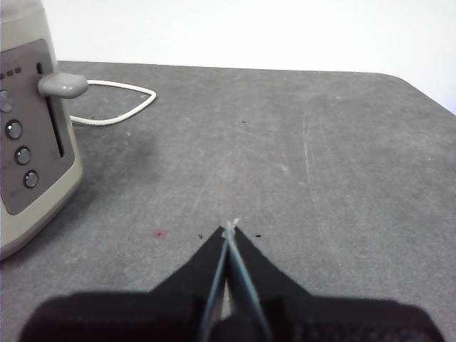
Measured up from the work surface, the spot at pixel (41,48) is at six inches.
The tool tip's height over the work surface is five inches.
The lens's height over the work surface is eight inches.
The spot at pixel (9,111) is five inches above the work surface.
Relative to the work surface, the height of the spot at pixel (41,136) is three inches.
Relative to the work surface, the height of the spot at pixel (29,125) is four inches.
